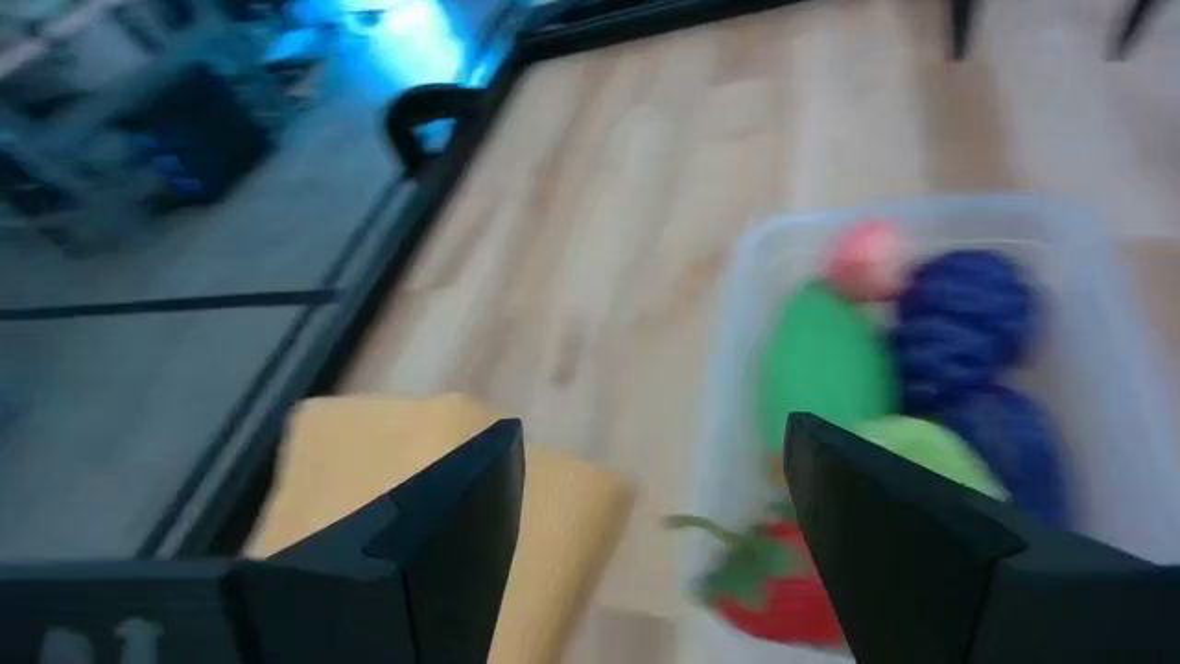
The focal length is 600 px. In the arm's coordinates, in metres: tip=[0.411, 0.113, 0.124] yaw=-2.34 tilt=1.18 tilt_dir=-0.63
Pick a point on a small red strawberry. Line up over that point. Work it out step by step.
Small red strawberry: at (764, 591)
Going straight down, the gripper lands at: (721, 597)
Offset right in the image: about 0.011 m
Offset up in the image: about -0.002 m
Image right, in the arm's axes = (cos(yaw), sin(yaw)) = (cos(-2.34), sin(-2.34)) = (-0.696, -0.718)
Image up, in the arm's axes = (-sin(yaw), cos(yaw)) = (0.718, -0.696)
Move = offset right * image right + offset up * image up = 0.011 * (-0.696, -0.718) + (-0.002) * (0.718, -0.696) = (-0.009, -0.007) m
Target = tip + move = (0.411, 0.113) + (-0.009, -0.007) = (0.402, 0.106) m
Length of the move = sqrt((-0.009)^2 + (-0.007)^2) = 0.011 m
Already lined up (within 0.02 m)? 0.011 < 0.02, so yes
